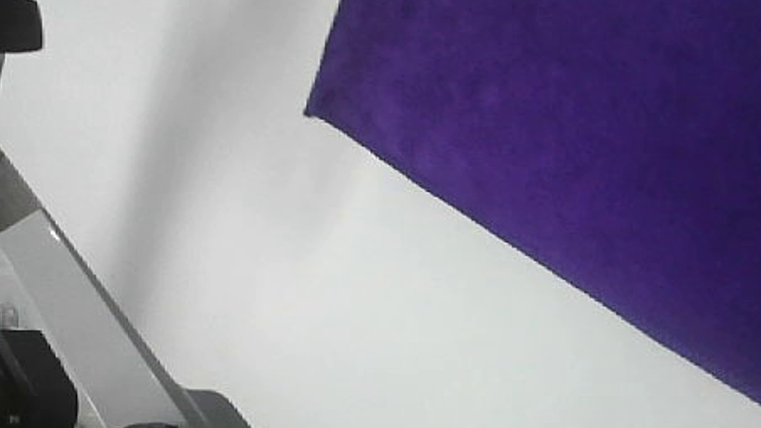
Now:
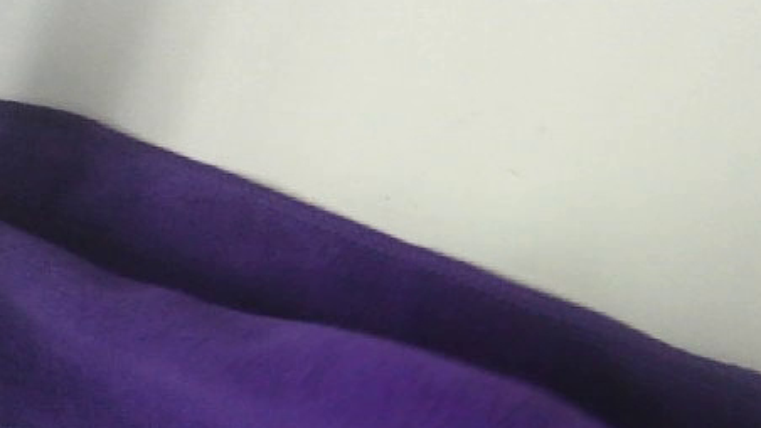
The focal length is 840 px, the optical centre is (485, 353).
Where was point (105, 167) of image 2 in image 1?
out of view
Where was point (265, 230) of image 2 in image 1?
out of view
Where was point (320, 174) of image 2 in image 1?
out of view
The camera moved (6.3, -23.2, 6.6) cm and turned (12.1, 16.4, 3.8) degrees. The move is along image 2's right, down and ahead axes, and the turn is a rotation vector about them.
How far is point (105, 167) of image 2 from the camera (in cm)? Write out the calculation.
Same point in image 1: out of view, so can't triangulate
Depth by eye ≈ 21.1 cm
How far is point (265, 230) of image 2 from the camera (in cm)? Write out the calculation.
Same point in image 1: out of view, so can't triangulate
Depth by eye ≈ 18.8 cm
